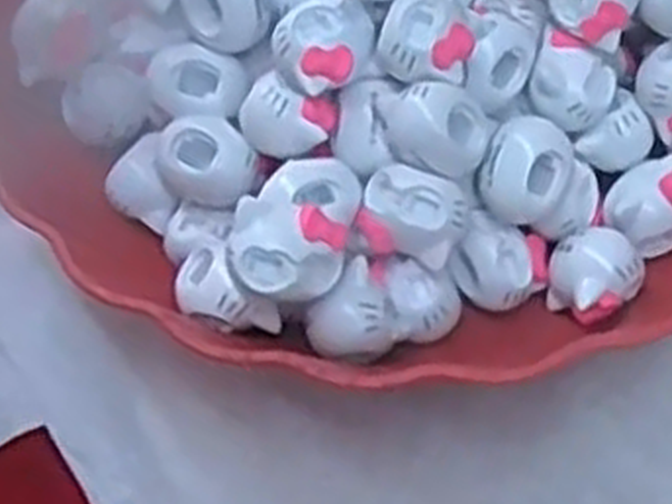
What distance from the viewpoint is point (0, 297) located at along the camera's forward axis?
0.323 m

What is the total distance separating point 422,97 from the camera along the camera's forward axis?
0.925ft

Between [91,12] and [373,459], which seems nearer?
[373,459]

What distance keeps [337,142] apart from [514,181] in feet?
0.146

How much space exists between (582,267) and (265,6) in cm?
10.1

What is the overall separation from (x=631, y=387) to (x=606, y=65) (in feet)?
0.262

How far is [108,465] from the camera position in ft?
0.986

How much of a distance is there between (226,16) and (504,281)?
9.4 cm

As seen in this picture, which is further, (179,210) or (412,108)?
(179,210)

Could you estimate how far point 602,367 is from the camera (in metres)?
0.291

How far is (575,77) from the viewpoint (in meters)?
0.293

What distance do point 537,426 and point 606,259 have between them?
43mm

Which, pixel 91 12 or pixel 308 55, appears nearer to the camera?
pixel 308 55

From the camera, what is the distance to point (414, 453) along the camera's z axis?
0.954ft

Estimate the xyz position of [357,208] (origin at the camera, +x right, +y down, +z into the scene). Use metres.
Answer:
(0.005, -0.010, 0.294)

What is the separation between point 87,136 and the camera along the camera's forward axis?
33.0 cm

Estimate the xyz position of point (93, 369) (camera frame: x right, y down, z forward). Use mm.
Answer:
(-59, 28, 311)

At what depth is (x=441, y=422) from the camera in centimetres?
29.2

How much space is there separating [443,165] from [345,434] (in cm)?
6.8

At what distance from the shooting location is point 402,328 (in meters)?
0.293

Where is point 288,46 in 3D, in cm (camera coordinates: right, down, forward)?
(-1.1, -4.9, 28.7)
